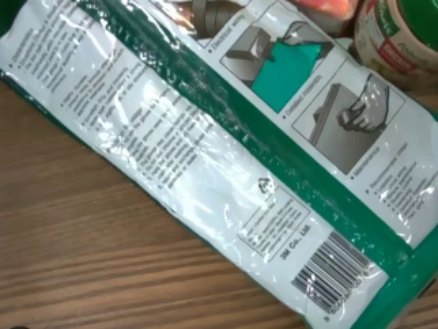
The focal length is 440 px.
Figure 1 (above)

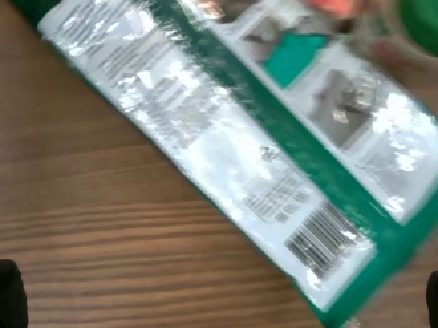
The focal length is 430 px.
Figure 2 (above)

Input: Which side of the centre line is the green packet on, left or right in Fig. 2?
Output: right
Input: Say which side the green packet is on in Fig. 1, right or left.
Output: left
